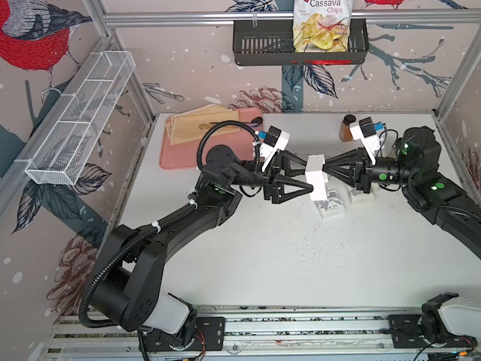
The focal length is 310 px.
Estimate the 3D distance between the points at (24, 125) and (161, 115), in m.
0.554
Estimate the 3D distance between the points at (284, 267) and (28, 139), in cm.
69.7
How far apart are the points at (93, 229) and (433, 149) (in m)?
0.943
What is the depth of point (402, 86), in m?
1.190
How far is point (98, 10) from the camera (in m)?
0.909
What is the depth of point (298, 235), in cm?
91.1
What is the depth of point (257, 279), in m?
0.840
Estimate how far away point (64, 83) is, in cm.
80.2
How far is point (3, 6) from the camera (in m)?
0.632
